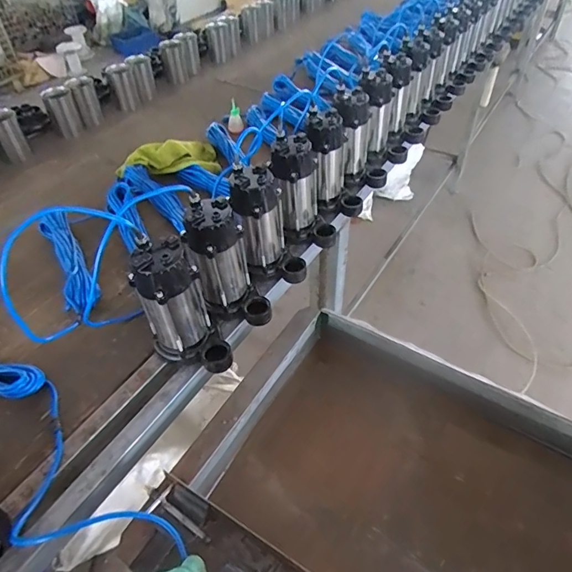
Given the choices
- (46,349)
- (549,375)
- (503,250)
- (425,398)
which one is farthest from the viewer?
(503,250)

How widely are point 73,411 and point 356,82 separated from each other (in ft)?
3.351

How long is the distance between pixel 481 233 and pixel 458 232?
0.123m

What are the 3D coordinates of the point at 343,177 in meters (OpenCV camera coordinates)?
(0.151, -0.286, 1.162)

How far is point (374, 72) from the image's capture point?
119.7cm

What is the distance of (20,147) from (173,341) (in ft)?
3.326

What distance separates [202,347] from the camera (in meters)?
0.823

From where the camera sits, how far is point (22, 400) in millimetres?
801

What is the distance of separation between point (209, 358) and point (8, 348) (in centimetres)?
44.5

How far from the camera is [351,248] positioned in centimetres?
206.0

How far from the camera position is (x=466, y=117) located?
7.683 ft

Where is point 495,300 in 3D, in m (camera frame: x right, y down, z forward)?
(0.952, 0.066, 2.002)

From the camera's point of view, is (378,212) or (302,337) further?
(378,212)

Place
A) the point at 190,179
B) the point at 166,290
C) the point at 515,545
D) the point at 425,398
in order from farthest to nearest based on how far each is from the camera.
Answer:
the point at 190,179 > the point at 425,398 > the point at 515,545 > the point at 166,290

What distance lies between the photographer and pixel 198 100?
1718 mm

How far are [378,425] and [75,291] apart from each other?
0.718 metres

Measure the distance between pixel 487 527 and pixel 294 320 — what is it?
1.707ft

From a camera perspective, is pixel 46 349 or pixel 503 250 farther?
pixel 503 250

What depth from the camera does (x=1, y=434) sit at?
77.9 centimetres

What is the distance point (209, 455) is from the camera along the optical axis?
0.724 m

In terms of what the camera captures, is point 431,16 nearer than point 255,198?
No

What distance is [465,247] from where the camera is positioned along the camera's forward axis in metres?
2.255

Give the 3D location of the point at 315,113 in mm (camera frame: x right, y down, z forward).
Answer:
(67, -398, 1019)
